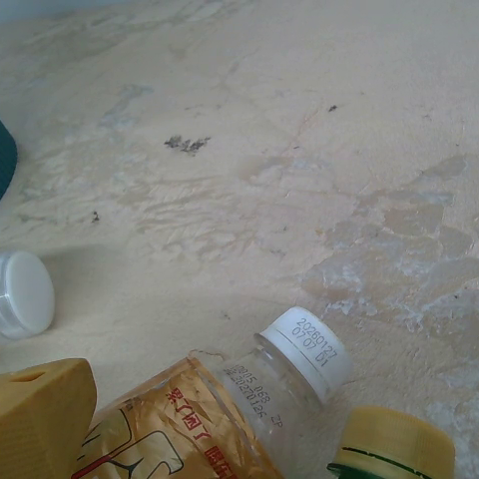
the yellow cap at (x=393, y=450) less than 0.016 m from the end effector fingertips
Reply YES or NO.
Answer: NO
